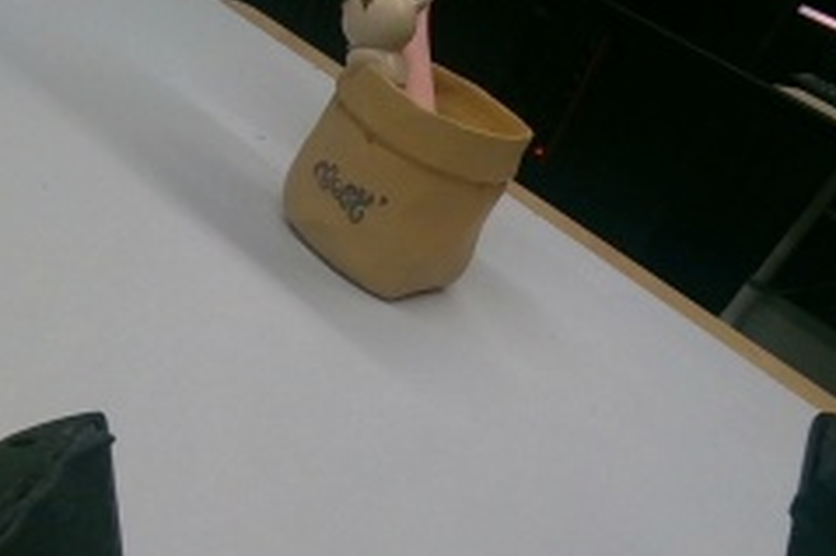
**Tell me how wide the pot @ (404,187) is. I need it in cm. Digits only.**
7.8

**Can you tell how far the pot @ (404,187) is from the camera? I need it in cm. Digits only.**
28.2

